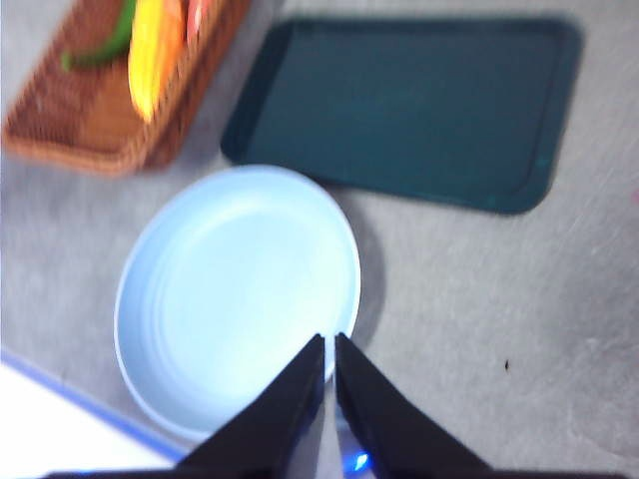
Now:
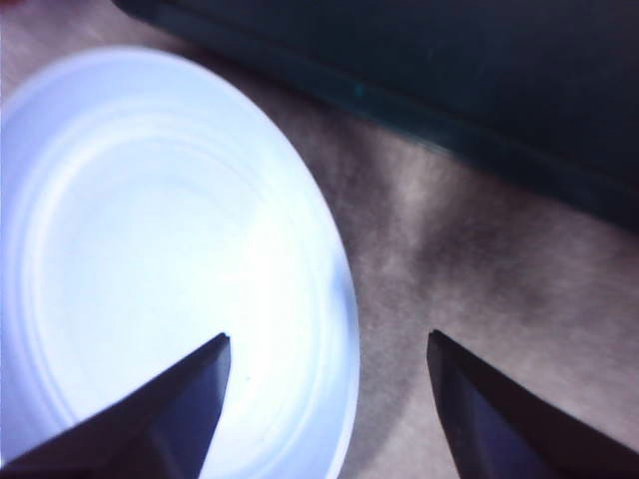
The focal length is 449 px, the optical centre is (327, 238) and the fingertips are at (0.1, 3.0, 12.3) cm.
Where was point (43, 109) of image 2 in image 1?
[203, 197]
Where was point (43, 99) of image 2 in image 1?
[203, 193]
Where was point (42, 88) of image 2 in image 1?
[202, 189]
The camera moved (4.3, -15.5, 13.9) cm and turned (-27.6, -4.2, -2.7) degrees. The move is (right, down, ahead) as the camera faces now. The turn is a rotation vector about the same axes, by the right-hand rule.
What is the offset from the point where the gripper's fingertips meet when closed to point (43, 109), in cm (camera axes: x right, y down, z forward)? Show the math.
In image 1: (203, 197)
Lens distortion: small
With the camera's turn undone = (203, 197) rotated by (27.6, 4.2, 2.7) degrees = (227, -55)
Shift in x = 227 - 43 = 184 px
Pixels from centre = 227 - 327 = -100 px
Depth = (focal length * move right - pixels from centre * move ahead) / shift = (449 * 4.3 - (-100) * 13.9) / 184 = (1930.7 - (-1390)) / 184 = 3320.7 / 184 = 18.0 cm
Right of the camera = (x - centre x) * depth / focal length = (43 - 327) * 18.0 / 449 = -11.4 cm
Down from the camera = (y - centre y) * depth / focal length = (109 - 238) * 18.0 / 449 = -5.2 cm
Offset = (right, down, depth) - fingertips = (-11.4, -5.2, 18.0) - (0.1, 3.0, 12.3) = (-11.5, -8.2, 5.7) cm
Between the fingers? no
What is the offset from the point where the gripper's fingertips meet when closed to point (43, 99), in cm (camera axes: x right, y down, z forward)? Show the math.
In image 1: (203, 193)
Lens distortion: small
With the camera's turn undone = (203, 193) rotated by (27.6, 4.2, 2.7) degrees = (227, -60)
Shift in x = 227 - 43 = 184 px
Pixels from centre = 227 - 327 = -100 px
Depth = (focal length * move right - pixels from centre * move ahead) / shift = (449 * 4.3 - (-100) * 13.9) / 184 = (1930.7 - (-1390)) / 184 = 3320.7 / 184 = 18.0 cm
Right of the camera = (x - centre x) * depth / focal length = (43 - 327) * 18.0 / 449 = -11.4 cm
Down from the camera = (y - centre y) * depth / focal length = (99 - 238) * 18.0 / 449 = -5.6 cm
Offset = (right, down, depth) - fingertips = (-11.4, -5.6, 18.0) - (0.1, 3.0, 12.3) = (-11.5, -8.6, 5.7) cm
Between the fingers? no
